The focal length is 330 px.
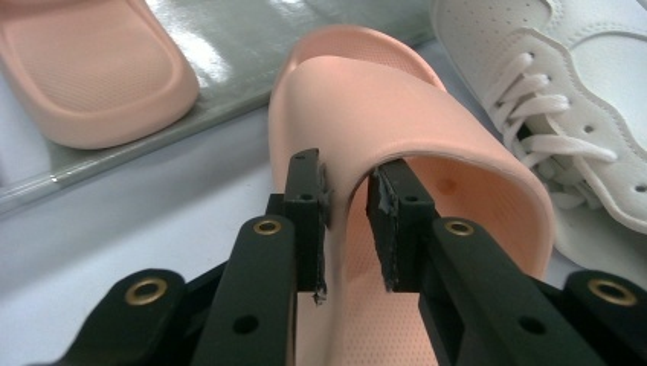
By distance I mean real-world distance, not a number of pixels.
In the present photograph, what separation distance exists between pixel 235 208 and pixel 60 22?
0.528ft

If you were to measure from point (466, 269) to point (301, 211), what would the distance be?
3.7 cm

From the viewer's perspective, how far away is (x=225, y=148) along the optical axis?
0.201 m

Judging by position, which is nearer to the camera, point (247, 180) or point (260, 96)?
point (247, 180)

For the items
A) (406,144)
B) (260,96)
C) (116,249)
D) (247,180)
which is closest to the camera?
(406,144)

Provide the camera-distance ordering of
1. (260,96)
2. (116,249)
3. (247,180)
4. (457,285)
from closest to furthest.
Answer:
(457,285)
(116,249)
(247,180)
(260,96)

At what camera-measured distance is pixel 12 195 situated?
16.3cm

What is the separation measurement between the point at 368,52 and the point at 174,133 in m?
0.123

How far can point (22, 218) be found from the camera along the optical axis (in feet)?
0.539

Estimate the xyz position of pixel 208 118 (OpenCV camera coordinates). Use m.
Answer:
(-0.072, -0.040, 0.205)

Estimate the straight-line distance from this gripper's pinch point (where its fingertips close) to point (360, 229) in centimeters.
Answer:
5.5

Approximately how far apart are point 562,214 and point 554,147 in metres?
0.064

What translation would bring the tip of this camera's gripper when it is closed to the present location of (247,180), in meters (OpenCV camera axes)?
(-0.048, 0.003, 0.083)

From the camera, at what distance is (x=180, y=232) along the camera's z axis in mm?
170

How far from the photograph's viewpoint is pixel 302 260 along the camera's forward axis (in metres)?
0.080

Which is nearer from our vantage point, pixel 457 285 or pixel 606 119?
pixel 457 285

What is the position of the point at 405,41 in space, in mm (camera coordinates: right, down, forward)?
(67, -116, 271)

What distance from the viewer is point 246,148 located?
0.203 m

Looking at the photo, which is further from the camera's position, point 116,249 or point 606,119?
point 116,249

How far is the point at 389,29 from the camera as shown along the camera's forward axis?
287mm

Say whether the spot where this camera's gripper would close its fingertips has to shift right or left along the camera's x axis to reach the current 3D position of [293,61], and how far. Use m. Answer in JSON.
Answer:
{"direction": "left", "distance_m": 0.021}

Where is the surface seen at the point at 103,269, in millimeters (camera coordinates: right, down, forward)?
(-105, 41, 156)

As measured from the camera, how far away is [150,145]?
0.625 ft

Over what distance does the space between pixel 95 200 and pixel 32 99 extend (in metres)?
0.058

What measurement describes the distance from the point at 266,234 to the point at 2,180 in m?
0.186

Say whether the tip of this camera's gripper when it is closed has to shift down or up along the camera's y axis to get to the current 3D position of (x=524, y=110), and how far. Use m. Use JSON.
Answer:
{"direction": "up", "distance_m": 0.033}

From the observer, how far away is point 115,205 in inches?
6.84
